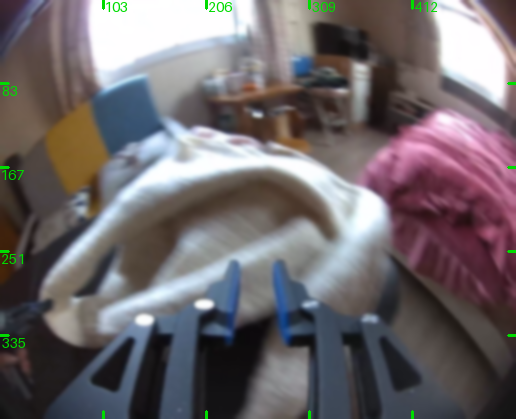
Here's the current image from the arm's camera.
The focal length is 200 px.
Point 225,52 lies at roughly 1.1 m from the camera.
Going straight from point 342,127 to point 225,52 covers 1.2 m.
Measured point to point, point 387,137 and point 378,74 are 0.7 m apart.
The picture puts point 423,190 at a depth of 0.4 m.
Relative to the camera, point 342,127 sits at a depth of 1.5 m.
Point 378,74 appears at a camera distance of 1.4 m.
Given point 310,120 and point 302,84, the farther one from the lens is point 310,120.
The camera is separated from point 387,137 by 1.5 m.
